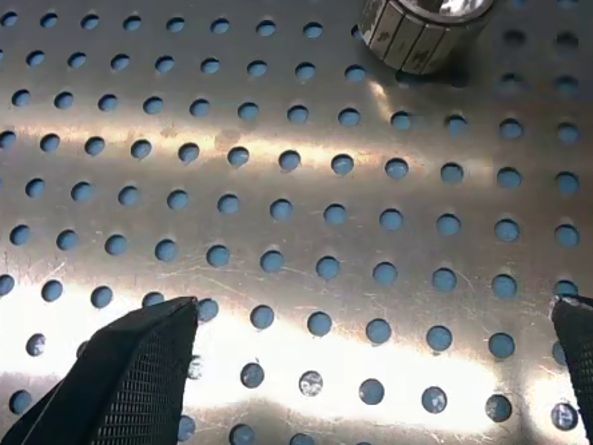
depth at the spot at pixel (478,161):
16.9 centimeters
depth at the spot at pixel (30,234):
17.3 centimeters
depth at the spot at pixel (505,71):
18.1 centimeters
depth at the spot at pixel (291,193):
17.0 centimeters
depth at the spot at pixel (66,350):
15.8 centimeters
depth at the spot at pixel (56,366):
15.6 centimeters
